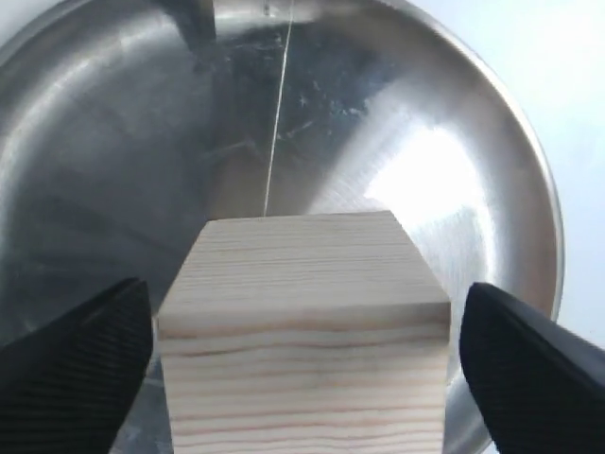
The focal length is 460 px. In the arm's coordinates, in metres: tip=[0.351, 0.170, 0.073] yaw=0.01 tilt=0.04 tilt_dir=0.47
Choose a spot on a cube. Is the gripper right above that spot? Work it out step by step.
Cube: at (302, 331)
Spot straight below the gripper: (307, 338)
Offset right in the image ≈ -0.002 m
Offset up in the image ≈ 0.008 m
Image right, in the arm's axes = (cos(yaw), sin(yaw)) = (cos(0.01), sin(0.01)) = (1.000, 0.010)
Image up, in the arm's axes = (-sin(yaw), cos(yaw)) = (-0.010, 1.000)
Move = offset right * image right + offset up * image up = -0.002 * (1.000, 0.010) + 0.008 * (-0.010, 1.000) = (-0.002, 0.008) m
Target = tip + move = (0.351, 0.170) + (-0.002, 0.008) = (0.349, 0.178) m
Distance to move = sqrt((-0.002)^2 + 0.008^2) = 0.008 m
Lined up (within 0.02 m)? 0.008 < 0.02, so yes
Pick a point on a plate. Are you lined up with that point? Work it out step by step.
Plate: at (114, 142)
Spot straight below the gripper: (307, 338)
Offset right in the image ≈ -0.072 m
Offset up in the image ≈ 0.033 m
Image right, in the arm's axes = (cos(yaw), sin(yaw)) = (cos(0.01), sin(0.01)) = (1.000, 0.010)
Image up, in the arm's axes = (-sin(yaw), cos(yaw)) = (-0.010, 1.000)
Move = offset right * image right + offset up * image up = -0.072 * (1.000, 0.010) + 0.033 * (-0.010, 1.000) = (-0.072, 0.032) m
Target = tip + move = (0.351, 0.170) + (-0.072, 0.032) = (0.279, 0.202) m
Distance to move = sqrt((-0.072)^2 + 0.032^2) = 0.079 m
Lined up (within 0.02 m)? 0.079 >= 0.02, so no
